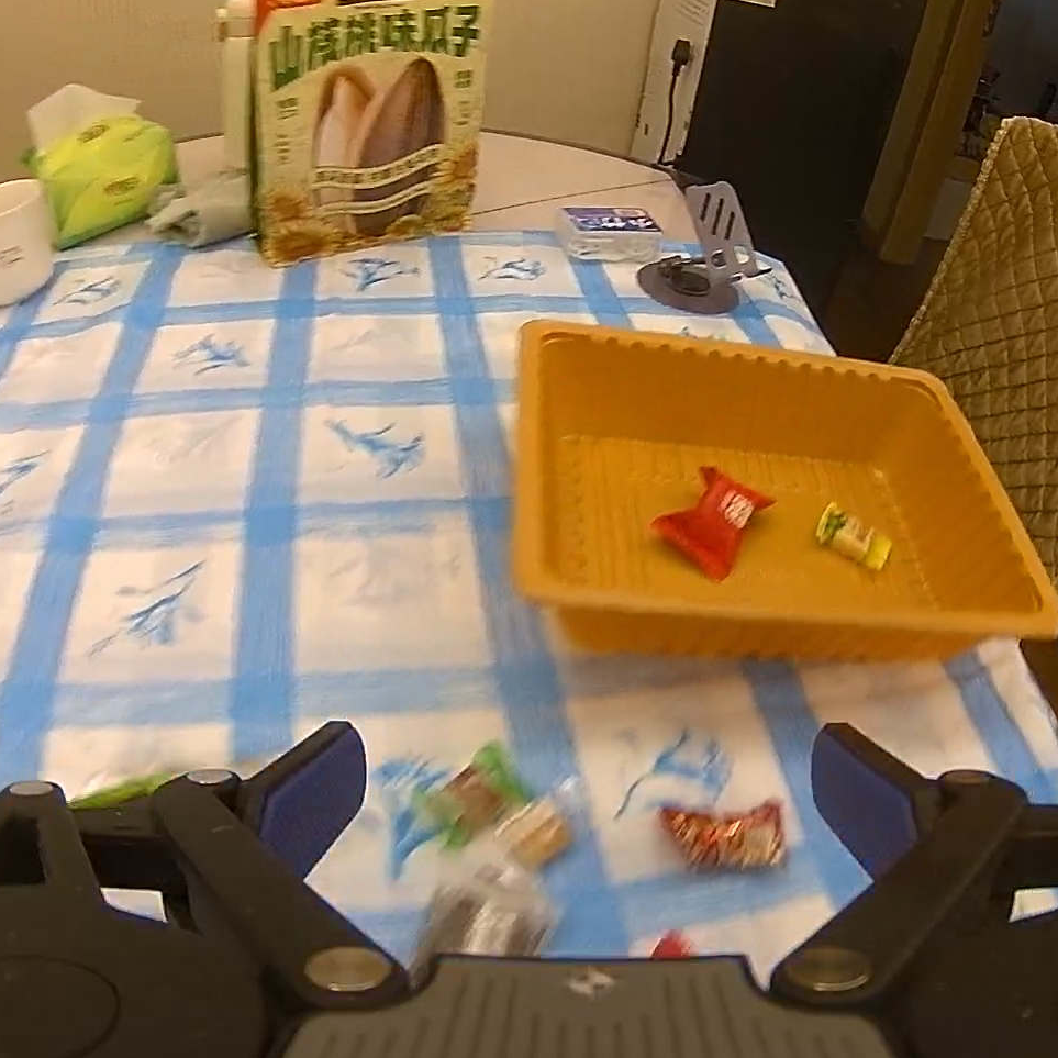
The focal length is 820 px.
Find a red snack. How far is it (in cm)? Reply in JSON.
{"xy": [711, 531], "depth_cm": 43.5}
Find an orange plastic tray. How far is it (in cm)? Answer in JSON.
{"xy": [620, 412], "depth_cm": 49.3}
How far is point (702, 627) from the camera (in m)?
0.366
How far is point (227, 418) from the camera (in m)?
0.467
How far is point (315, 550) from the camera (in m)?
0.405
